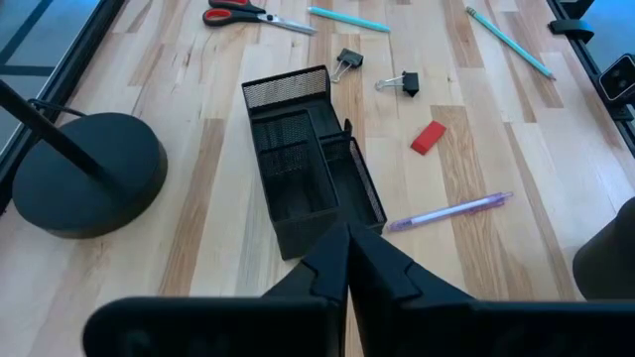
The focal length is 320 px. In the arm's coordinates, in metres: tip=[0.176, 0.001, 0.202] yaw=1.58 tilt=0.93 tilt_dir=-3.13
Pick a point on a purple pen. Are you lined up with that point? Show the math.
Purple pen: pixel (494, 199)
Going straight down, the gripper lands at: (330, 332)
Error right in the image ~ 0.181 m
Error up in the image ~ 0.132 m
Image right, in the arm's axes = (cos(yaw), sin(yaw)) = (cos(1.58), sin(1.58)) = (-0.009, 1.000)
Image up, in the arm's axes = (-sin(yaw), cos(yaw)) = (-1.000, -0.009)
Move = error right * image right + error up * image up = 0.181 * (-0.009, 1.000) + 0.132 * (-1.000, -0.009) = (-0.134, 0.180) m
Target = tip + move = (0.176, 0.001) + (-0.134, 0.180) = (0.042, 0.181) m
Length of the move = sqrt((-0.134)**2 + 0.180**2) = 0.224 m
Lined up (within 0.02 m)? 0.224 >= 0.02, so no
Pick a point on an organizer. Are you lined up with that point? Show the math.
Organizer: pixel (316, 154)
Going straight down, the gripper lands at: (330, 332)
Error right in the image ~ -0.015 m
Error up in the image ~ 0.159 m
Image right, in the arm's axes = (cos(yaw), sin(yaw)) = (cos(1.58), sin(1.58)) = (-0.009, 1.000)
Image up, in the arm's axes = (-sin(yaw), cos(yaw)) = (-1.000, -0.009)
Move = error right * image right + error up * image up = -0.015 * (-0.009, 1.000) + 0.159 * (-1.000, -0.009) = (-0.159, -0.016) m
Target = tip + move = (0.176, 0.001) + (-0.159, -0.016) = (0.017, -0.015) m
Length of the move = sqrt((-0.159)**2 + (-0.016)**2) = 0.160 m
Lined up (within 0.02 m)? 0.160 >= 0.02, so no
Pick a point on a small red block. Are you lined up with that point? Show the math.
Small red block: pixel (433, 132)
Going straight down, the gripper lands at: (330, 332)
Error right in the image ~ 0.129 m
Error up in the image ~ 0.224 m
Image right, in the arm's axes = (cos(yaw), sin(yaw)) = (cos(1.58), sin(1.58)) = (-0.009, 1.000)
Image up, in the arm's axes = (-sin(yaw), cos(yaw)) = (-1.000, -0.009)
Move = error right * image right + error up * image up = 0.129 * (-0.009, 1.000) + 0.224 * (-1.000, -0.009) = (-0.225, 0.127) m
Target = tip + move = (0.176, 0.001) + (-0.225, 0.127) = (-0.049, 0.128) m
Length of the move = sqrt((-0.225)**2 + 0.127**2) = 0.258 m
Lined up (within 0.02 m)? 0.258 >= 0.02, so no
